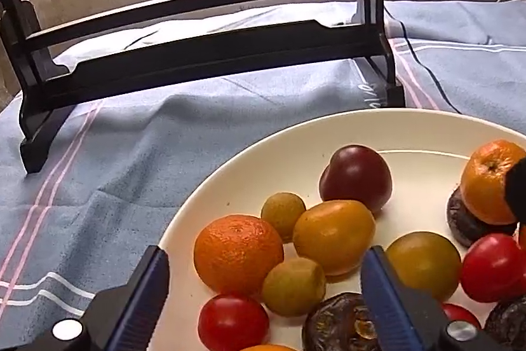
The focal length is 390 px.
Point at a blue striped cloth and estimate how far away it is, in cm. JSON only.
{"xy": [6, 254], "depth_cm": 23.4}
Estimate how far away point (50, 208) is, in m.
0.270
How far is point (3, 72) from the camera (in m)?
1.023
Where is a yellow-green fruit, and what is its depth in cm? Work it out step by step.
Position in the image: (295, 285)
Edges: (263, 287), (324, 287)
Apparent size = 324 - 263 = 61 px
Physical size: about 2.8 cm
Distance = focal length * physical size / apparent size = 390 * 2.8 / 61 = 17.9 cm
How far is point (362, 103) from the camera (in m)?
0.343
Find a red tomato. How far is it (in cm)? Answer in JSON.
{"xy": [232, 322], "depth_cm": 15.3}
